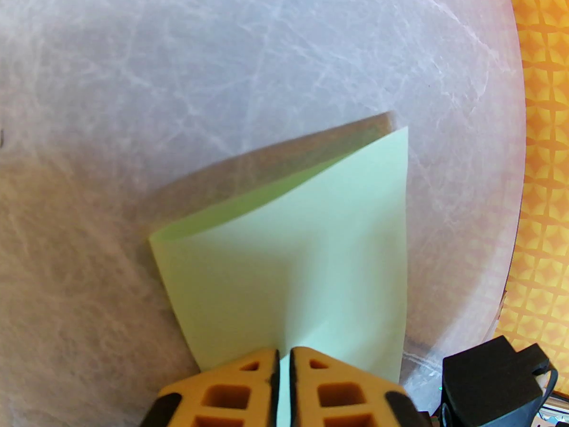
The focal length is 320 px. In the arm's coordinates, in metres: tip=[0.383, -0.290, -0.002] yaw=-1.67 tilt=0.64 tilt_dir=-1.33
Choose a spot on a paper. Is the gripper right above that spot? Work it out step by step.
Paper: at (299, 260)
Where the gripper would land: (256, 342)
Error right in the image: about 0.013 m
Error up in the image: about 0.026 m
Image right, in the arm's axes = (cos(yaw), sin(yaw)) = (cos(-1.67), sin(-1.67)) = (-0.099, -0.995)
Image up, in the arm's axes = (-sin(yaw), cos(yaw)) = (0.995, -0.099)
Move = error right * image right + error up * image up = 0.013 * (-0.099, -0.995) + 0.026 * (0.995, -0.099) = (0.025, -0.016) m
New position = tip + move = (0.383, -0.290) + (0.025, -0.016) = (0.408, -0.306) m
Distance to move = sqrt(0.025^2 + (-0.016)^2) = 0.030 m
Lined up (within 0.02 m)? 0.030 >= 0.02, so no
